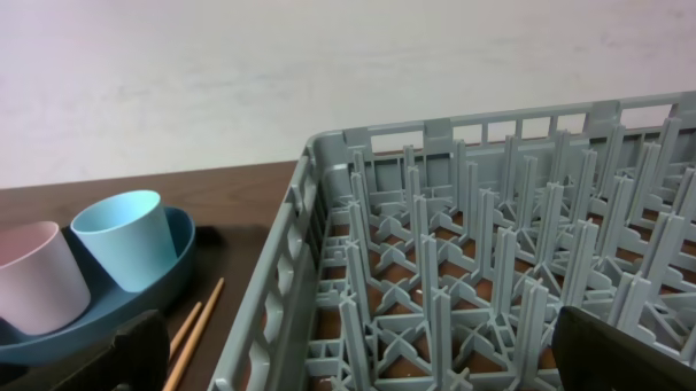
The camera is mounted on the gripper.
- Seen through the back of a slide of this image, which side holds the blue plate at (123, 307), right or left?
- Right
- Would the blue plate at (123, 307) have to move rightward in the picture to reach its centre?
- Yes
